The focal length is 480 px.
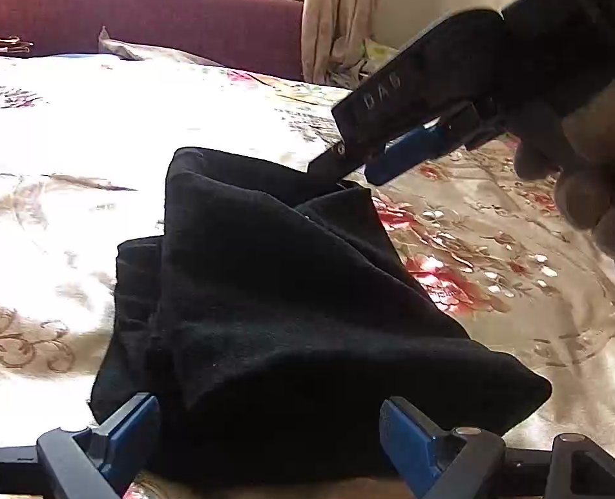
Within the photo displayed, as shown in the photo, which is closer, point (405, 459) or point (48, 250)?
point (405, 459)

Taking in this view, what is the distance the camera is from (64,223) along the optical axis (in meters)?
0.380

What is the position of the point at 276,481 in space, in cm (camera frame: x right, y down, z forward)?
(-1.3, 10.2, 19.7)

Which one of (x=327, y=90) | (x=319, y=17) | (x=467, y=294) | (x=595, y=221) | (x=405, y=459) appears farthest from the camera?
(x=319, y=17)

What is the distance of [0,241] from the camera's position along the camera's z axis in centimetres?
33.4

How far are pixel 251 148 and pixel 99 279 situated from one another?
0.406 metres

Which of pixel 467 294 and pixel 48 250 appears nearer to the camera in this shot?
pixel 48 250

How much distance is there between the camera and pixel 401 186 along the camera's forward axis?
2.334 feet

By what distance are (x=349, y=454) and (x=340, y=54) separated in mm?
2321

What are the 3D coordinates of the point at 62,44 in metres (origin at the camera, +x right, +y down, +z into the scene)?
(-1.084, -0.961, 1.861)

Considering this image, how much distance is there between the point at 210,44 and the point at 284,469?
2.210 meters

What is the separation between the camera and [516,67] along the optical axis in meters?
0.154

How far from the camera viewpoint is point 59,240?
357 mm

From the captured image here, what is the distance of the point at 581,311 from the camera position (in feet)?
1.571

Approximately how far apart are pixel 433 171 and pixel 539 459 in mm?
793

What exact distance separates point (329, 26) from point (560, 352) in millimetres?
2160

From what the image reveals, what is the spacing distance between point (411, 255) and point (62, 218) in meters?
0.338

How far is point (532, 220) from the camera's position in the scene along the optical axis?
0.759 metres

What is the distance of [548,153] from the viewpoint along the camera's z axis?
16.5 cm

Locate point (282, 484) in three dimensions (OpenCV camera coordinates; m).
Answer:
(-0.010, 0.105, 0.199)

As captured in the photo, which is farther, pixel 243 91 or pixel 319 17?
pixel 319 17

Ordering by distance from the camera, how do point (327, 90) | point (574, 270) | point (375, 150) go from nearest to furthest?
point (375, 150) < point (574, 270) < point (327, 90)

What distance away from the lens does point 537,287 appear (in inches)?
19.78
